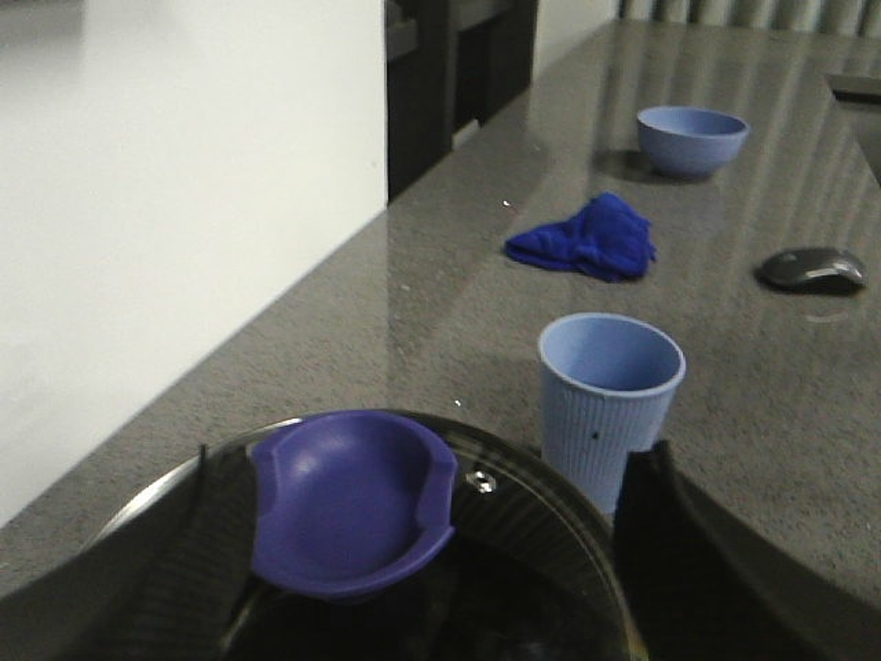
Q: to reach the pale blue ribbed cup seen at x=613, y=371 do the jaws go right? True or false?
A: true
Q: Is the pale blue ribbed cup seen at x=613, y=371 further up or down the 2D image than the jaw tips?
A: up
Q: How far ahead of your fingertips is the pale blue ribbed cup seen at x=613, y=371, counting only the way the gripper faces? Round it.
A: 11 in
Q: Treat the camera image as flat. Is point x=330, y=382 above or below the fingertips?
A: above
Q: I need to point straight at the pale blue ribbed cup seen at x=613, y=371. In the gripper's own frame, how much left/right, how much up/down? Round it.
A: 4 in right; 5 in down
